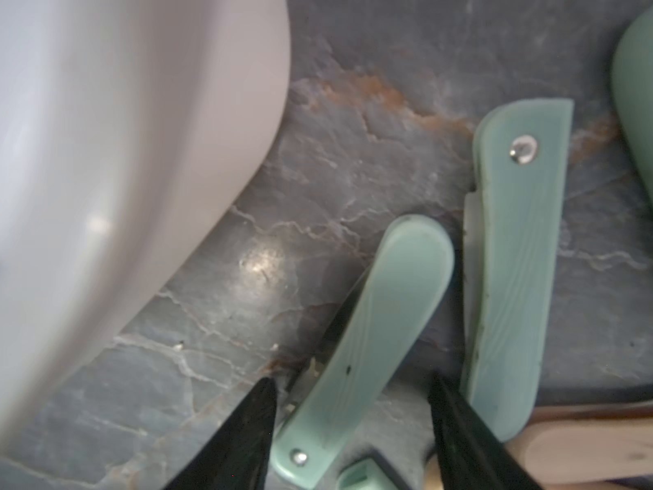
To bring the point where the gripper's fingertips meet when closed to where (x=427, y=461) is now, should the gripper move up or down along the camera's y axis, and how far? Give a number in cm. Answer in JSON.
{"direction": "down", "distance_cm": 2.6}

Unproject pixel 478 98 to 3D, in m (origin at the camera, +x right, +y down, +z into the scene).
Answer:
(0.039, -0.035, 0.067)

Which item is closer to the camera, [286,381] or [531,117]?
[531,117]

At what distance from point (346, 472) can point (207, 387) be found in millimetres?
60

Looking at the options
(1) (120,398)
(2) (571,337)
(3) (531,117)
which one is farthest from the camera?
(1) (120,398)

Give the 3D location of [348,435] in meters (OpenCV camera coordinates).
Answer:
(0.008, 0.059, 0.092)

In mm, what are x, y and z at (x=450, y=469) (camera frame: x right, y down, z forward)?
(36, 60, 77)

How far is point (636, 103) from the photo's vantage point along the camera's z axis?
6.0 centimetres

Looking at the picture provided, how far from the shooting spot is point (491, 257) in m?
0.071

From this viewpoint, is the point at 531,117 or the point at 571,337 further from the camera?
the point at 571,337

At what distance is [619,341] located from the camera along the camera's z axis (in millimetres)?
80

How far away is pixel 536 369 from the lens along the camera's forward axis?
0.250ft

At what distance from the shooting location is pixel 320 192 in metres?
0.078

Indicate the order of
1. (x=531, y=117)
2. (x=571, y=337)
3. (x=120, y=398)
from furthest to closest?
1. (x=120, y=398)
2. (x=571, y=337)
3. (x=531, y=117)

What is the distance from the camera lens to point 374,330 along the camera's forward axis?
0.082 metres

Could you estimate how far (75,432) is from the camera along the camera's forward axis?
0.114 m

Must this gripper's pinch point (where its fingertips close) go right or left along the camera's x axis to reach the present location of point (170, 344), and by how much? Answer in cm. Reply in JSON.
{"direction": "left", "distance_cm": 6.1}

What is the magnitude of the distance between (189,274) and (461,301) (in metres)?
0.086

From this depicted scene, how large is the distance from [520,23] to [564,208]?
1.82 inches

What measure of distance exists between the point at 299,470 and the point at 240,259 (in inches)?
2.87

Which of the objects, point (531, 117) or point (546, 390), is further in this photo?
point (546, 390)

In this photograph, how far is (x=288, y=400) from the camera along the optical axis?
9.9 centimetres

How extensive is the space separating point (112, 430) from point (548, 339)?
0.519ft

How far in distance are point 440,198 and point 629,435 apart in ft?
0.308

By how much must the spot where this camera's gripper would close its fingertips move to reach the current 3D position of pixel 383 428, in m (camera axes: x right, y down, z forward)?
(0.012, 0.013, 0.003)

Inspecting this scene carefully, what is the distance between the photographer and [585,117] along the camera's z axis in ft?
0.213

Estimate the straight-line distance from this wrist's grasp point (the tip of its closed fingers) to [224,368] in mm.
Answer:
45
